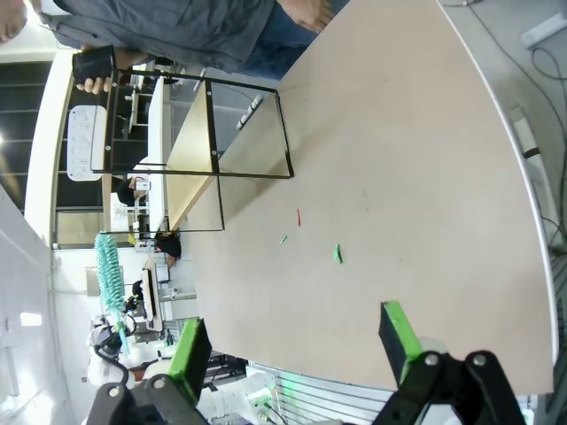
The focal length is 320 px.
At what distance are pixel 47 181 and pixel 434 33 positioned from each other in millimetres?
4757

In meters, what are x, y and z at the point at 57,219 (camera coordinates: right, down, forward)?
(-3.108, -0.049, 3.807)

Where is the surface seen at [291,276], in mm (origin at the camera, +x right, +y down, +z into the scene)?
(26, 106, 624)

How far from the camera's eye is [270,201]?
26.80 inches

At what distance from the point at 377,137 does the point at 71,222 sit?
15.166ft

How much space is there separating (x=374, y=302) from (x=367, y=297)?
0.015 meters

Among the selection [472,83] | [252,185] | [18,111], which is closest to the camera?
[472,83]

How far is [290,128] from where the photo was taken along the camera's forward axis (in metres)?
0.608

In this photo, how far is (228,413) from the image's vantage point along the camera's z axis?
88.5cm

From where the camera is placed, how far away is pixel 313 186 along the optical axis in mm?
550

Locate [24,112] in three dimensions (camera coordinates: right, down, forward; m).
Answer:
(-3.727, -1.610, 3.486)

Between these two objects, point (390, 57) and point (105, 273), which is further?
point (105, 273)

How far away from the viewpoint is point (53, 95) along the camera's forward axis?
3.684 m

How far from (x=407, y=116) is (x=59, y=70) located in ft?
17.380

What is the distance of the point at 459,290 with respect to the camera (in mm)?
322

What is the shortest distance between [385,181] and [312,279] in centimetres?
23.7

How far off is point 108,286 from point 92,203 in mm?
3800

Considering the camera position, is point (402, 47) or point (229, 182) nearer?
point (402, 47)

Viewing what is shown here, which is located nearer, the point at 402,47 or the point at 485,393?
the point at 485,393

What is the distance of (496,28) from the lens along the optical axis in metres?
0.897

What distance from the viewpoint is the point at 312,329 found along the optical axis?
1.879 ft

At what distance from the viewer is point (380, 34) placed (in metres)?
0.387

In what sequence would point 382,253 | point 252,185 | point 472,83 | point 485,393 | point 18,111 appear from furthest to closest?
point 18,111 → point 252,185 → point 382,253 → point 472,83 → point 485,393
